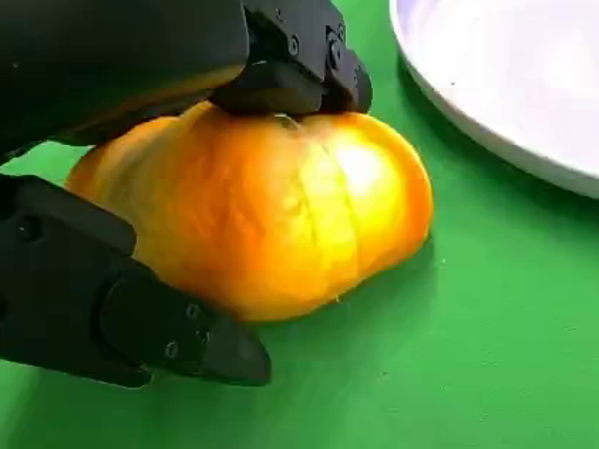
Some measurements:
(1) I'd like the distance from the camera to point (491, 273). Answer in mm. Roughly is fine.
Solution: approx. 168 millimeters
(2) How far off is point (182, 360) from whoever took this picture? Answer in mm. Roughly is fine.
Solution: approx. 107 millimeters
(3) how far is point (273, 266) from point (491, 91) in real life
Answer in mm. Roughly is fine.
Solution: approx. 130 millimeters
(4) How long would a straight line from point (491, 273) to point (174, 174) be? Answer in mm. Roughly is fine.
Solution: approx. 98 millimeters
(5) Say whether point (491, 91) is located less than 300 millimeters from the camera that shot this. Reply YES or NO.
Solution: YES
